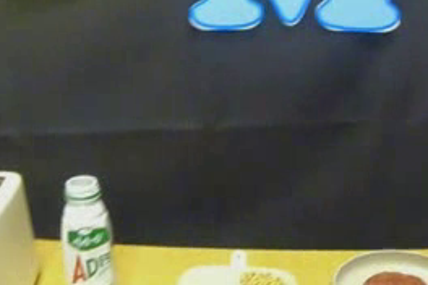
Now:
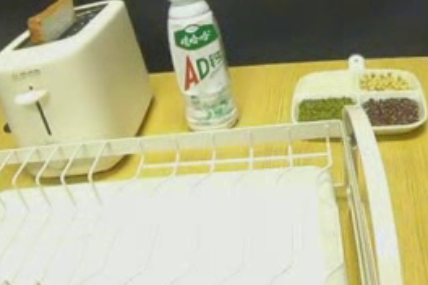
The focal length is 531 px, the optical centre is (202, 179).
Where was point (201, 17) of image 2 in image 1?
[96, 219]
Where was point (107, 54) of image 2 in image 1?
[0, 243]
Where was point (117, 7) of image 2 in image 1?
[14, 183]
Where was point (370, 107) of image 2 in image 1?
out of view
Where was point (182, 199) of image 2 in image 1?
out of view
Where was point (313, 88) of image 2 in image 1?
out of view
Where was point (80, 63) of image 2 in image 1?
out of view
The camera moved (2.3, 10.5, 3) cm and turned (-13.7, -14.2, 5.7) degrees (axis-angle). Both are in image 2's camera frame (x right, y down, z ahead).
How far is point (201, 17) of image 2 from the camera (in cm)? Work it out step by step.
Match in image 1: (96, 219)
Lens distortion: too large to triangulate
Estimated depth ~ 51.7 cm
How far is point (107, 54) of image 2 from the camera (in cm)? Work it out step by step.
Match in image 1: (0, 243)
Lens distortion: too large to triangulate
Estimated depth ~ 54.4 cm
